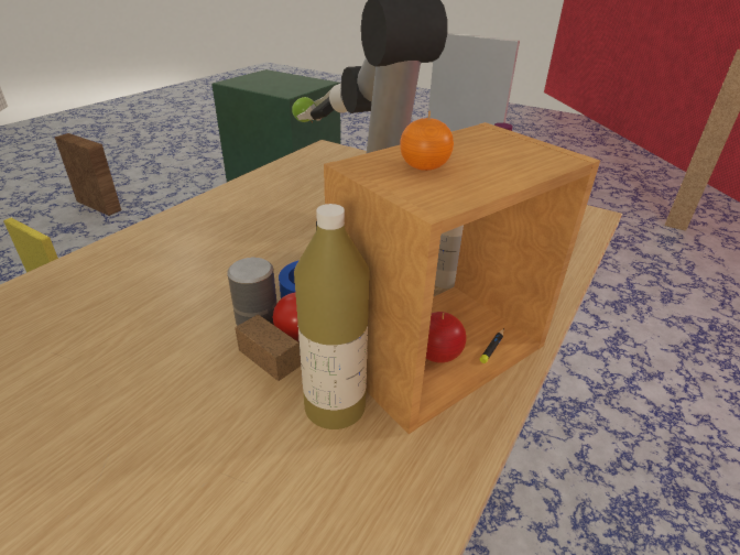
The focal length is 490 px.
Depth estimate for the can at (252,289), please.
About 77.0 cm

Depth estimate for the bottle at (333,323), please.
About 55.9 cm

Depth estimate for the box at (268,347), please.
About 72.4 cm

